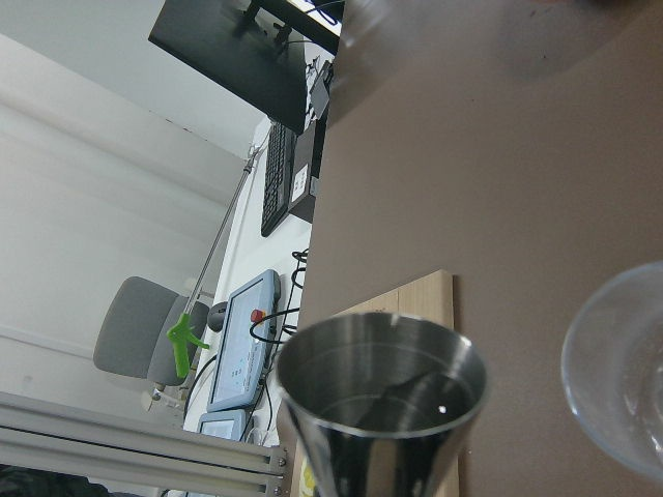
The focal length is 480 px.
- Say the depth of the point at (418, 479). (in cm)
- Around 16.9 cm.
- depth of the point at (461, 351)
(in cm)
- I'd say 20.4 cm.
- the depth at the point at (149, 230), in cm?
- It's 268.9 cm away.
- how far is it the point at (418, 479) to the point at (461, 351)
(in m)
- About 0.057 m apart.
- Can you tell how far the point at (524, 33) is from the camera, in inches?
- It's about 21.7 in away.
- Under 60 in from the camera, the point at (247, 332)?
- yes
